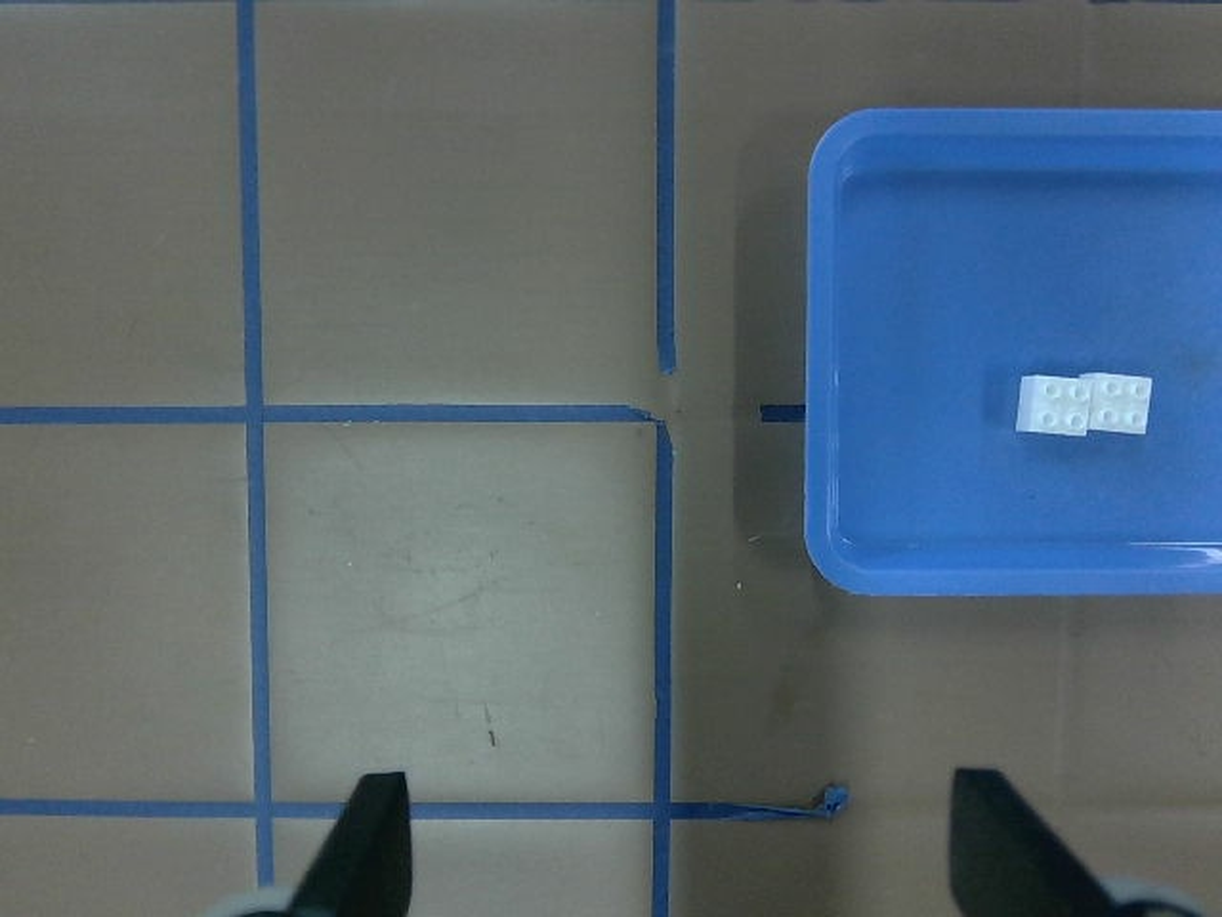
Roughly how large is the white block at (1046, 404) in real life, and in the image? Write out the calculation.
Physical size: about 3.6 cm
Edge pixels: (1020, 402), (1088, 408)
Apparent size = sqrt((1088 - 1020)^2 + (408 - 402)^2) = 68 px
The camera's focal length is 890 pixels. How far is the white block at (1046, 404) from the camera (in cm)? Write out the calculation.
Distance = focal length * physical size / apparent size = 890 * 3.6 / 68 = 47.1 cm
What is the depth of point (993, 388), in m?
0.514
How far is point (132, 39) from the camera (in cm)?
50.2
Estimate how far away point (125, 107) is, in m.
0.505
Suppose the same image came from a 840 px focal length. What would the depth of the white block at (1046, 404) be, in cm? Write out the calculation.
Distance = focal length * physical size / apparent size = 840 * 3.6 / 68 = 44.5 cm
